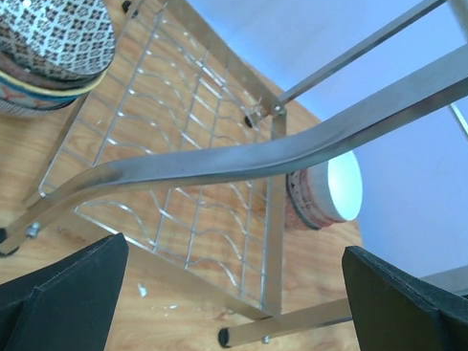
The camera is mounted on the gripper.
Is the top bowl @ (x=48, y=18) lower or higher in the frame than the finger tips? Higher
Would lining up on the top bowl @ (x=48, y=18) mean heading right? Nope
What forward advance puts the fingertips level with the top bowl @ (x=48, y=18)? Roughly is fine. 9 in
